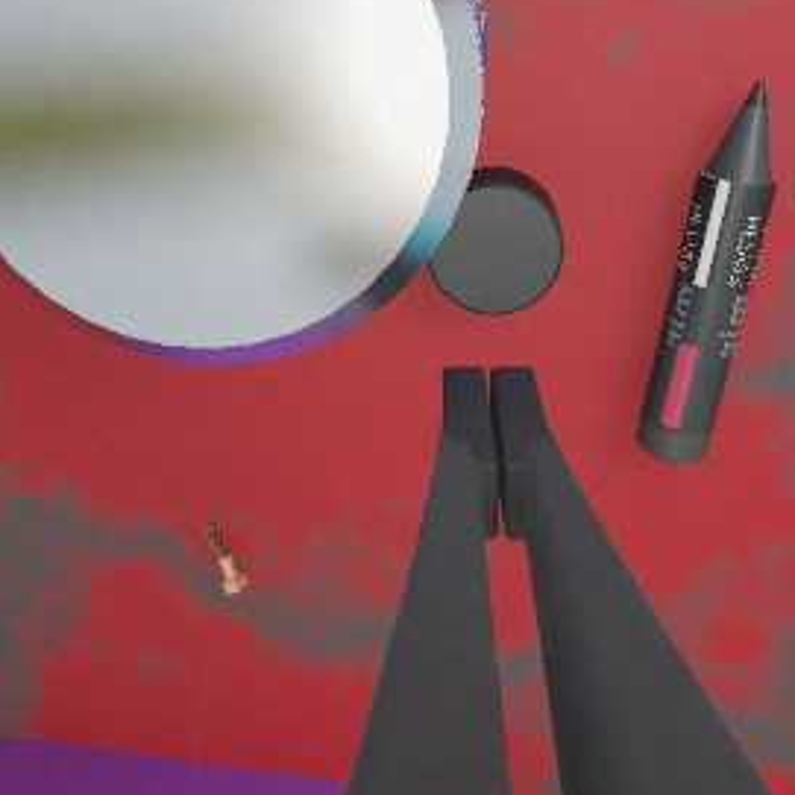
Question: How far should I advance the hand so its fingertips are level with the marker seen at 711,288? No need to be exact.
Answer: Roughly 7 cm.

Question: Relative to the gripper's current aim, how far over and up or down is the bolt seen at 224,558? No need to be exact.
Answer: Left: 6 cm and down: 9 cm.

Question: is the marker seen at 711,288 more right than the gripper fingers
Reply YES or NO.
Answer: YES.

